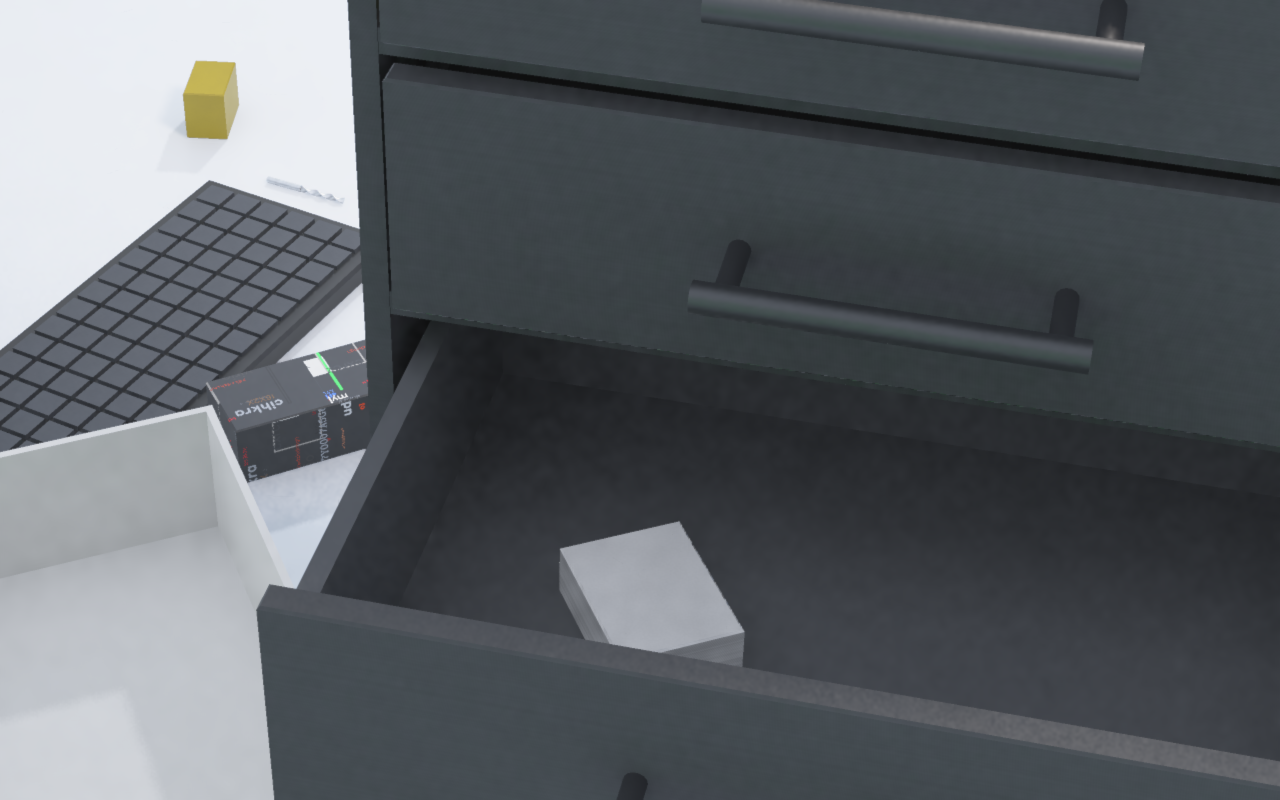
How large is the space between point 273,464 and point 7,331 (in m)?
0.205

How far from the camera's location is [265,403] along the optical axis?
1288 millimetres

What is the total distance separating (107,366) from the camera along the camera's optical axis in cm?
134.3

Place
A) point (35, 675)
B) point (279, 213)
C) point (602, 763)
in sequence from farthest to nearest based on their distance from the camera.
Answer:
point (279, 213) > point (35, 675) > point (602, 763)

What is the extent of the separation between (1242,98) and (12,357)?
801mm

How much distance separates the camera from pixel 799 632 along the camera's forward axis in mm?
889

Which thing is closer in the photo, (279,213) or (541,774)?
(541,774)

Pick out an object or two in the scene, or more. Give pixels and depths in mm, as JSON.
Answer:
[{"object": "keyboard", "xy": [176, 315], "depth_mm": 1380}, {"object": "block", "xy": [211, 99], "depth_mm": 1538}]

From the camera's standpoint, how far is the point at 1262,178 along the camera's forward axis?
940mm

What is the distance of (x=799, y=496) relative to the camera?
0.949 metres

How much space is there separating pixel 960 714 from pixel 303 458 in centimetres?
63.4

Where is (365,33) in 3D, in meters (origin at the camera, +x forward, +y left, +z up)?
(0.810, 0.090, 0.120)

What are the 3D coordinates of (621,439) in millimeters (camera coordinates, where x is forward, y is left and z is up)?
(974, 7, -16)

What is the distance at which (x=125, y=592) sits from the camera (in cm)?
122.1

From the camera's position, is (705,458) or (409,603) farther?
(705,458)

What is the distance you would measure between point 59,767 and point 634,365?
0.347 meters

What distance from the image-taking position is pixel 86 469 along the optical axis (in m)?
1.208

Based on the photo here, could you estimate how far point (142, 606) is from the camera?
1.213 meters
